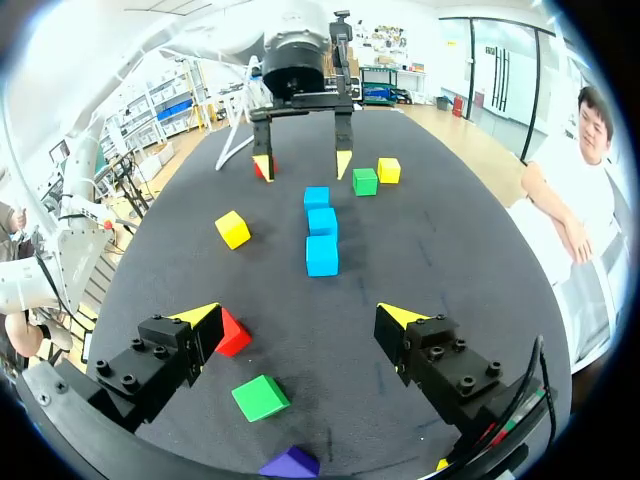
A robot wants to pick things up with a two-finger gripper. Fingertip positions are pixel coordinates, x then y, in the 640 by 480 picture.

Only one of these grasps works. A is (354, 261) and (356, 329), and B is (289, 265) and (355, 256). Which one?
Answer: B

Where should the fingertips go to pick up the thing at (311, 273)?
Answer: [[299, 262], [346, 259]]

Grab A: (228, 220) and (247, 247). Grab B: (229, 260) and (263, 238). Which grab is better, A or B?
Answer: A

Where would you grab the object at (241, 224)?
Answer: [[217, 245], [251, 224]]

